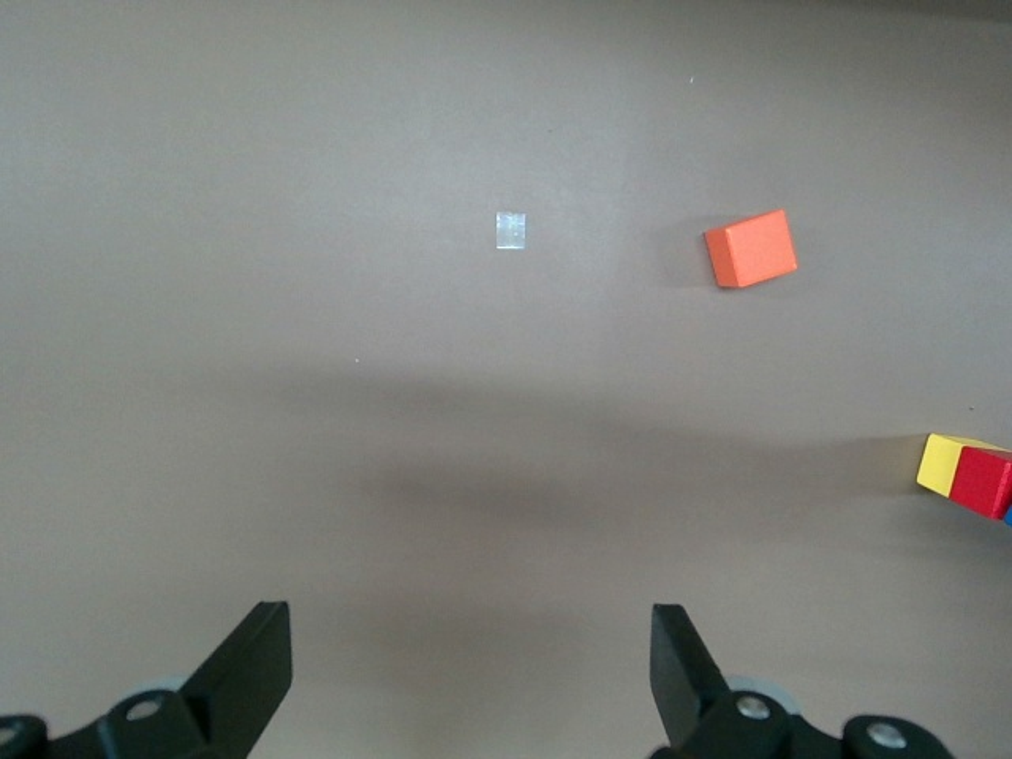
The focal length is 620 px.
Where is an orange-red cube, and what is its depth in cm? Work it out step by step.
Location: (750, 249)
Edge pixels: (743, 220), (761, 280)
Size in the image = sqrt((761 - 743)**2 + (280 - 220)**2) = 63 px
True size ~ 4.9 cm
Depth = focal length * true size / size in the image = 620 * 4.9 / 63 = 48.2 cm
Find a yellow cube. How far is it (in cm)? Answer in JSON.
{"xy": [943, 449], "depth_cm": 54.4}
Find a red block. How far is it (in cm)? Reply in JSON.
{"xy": [982, 486], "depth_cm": 49.4}
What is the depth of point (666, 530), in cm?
56.9
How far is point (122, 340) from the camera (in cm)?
51.8
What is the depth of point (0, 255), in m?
0.502
